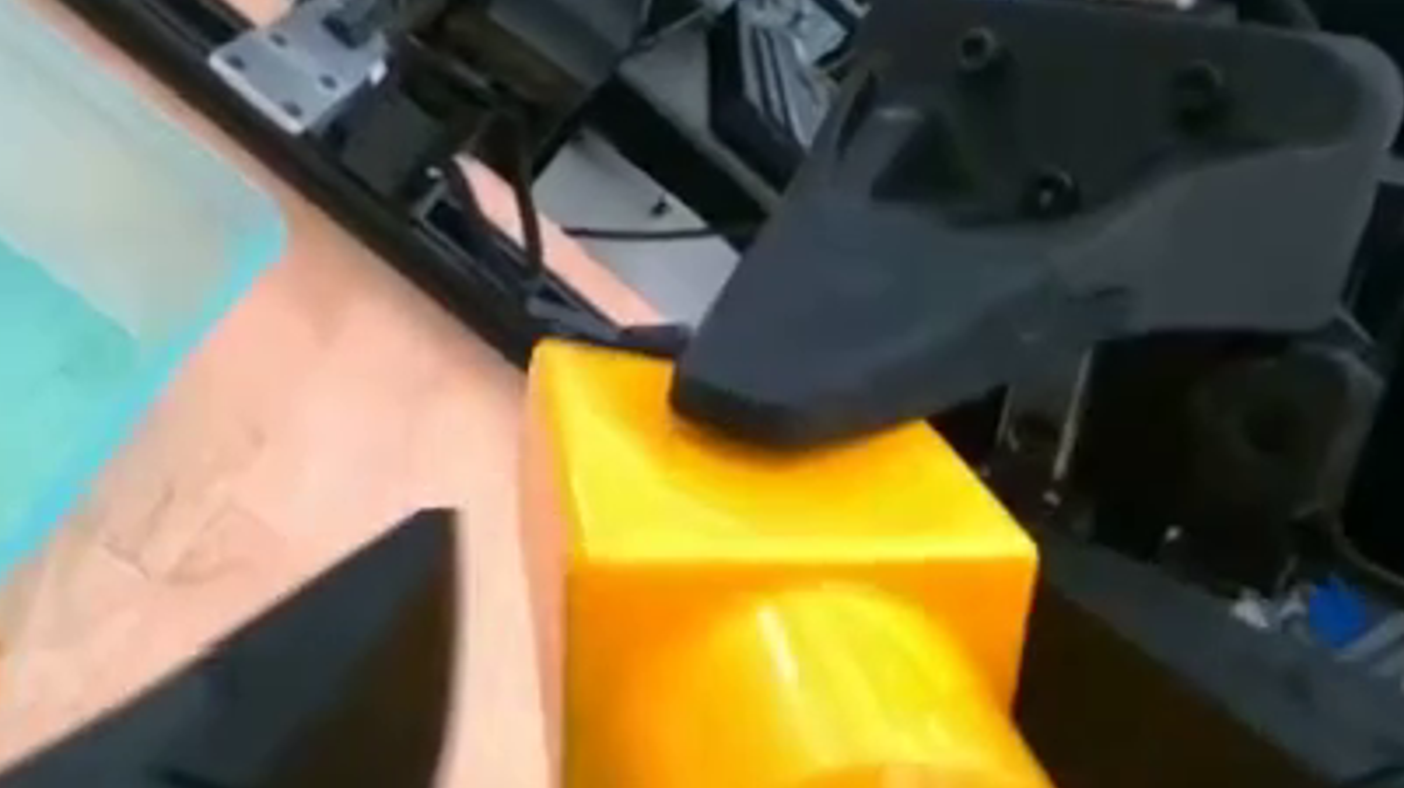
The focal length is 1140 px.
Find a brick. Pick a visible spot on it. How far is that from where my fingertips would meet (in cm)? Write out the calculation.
Where the fingertips would meet: at (702, 544), depth ≈ 11.0 cm
Brick: at (782, 649), depth ≈ 7.4 cm
Ahead = object depth - fingertip depth = 7.4 - 11.0 = -3.6 cm
Right of the fingertips ≈ 0.2 cm
Down from the fingertips ≈ 0.1 cm
Total distance = sqrt(ahead^2 + right^2 + down^2) = sqrt((-3.6)^2 + 0.2^2 + 0.1^2) = 3.6 cm
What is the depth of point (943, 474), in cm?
9.0
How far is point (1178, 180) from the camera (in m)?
0.11
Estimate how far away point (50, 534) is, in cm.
29.9
